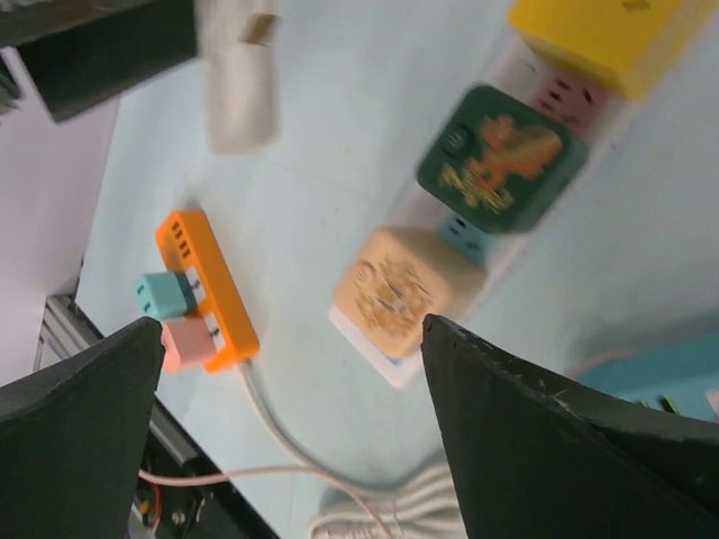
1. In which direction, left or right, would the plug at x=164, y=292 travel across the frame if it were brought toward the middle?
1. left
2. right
2
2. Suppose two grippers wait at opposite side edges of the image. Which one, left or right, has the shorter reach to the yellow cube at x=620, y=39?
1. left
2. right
2
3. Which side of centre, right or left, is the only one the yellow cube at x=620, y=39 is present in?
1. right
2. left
1
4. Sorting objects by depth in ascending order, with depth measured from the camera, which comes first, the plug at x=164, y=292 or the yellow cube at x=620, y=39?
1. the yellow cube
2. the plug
1
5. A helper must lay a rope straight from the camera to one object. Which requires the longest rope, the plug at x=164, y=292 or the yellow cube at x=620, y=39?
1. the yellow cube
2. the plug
2
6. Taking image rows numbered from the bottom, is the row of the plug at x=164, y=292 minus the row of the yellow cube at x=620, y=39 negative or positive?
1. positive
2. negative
2
